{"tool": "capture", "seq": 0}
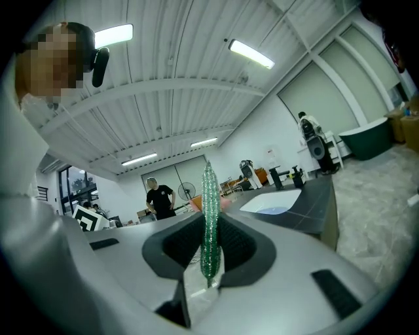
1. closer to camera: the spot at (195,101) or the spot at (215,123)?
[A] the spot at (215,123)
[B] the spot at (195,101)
B
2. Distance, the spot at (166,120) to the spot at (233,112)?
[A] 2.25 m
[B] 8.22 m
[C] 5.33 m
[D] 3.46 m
A
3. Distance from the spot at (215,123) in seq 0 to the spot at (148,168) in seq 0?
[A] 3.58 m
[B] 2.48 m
A
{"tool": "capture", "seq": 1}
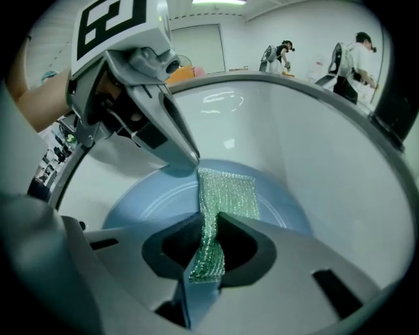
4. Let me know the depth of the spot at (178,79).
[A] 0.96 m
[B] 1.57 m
A
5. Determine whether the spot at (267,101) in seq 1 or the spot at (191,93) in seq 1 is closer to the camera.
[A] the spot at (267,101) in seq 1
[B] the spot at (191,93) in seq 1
A
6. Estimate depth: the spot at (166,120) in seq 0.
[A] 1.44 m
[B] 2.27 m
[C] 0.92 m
B
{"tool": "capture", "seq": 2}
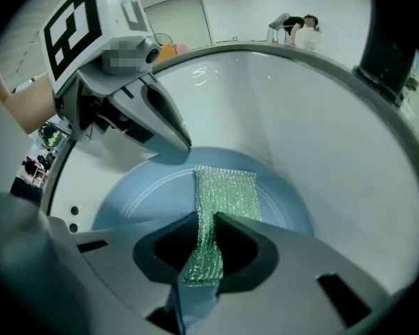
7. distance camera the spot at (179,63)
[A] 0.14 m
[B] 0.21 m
A
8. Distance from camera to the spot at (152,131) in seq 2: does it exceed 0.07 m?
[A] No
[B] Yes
B
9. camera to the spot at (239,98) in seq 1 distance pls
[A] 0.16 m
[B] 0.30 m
A
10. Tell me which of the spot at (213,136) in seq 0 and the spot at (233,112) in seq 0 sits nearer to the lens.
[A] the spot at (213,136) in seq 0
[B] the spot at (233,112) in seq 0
B
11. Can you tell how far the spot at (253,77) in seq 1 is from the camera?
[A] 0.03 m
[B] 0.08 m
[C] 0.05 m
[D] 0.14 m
D
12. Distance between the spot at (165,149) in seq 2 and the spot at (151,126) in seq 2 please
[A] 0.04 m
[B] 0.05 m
A
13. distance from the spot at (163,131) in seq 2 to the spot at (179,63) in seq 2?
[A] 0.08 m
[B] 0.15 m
B
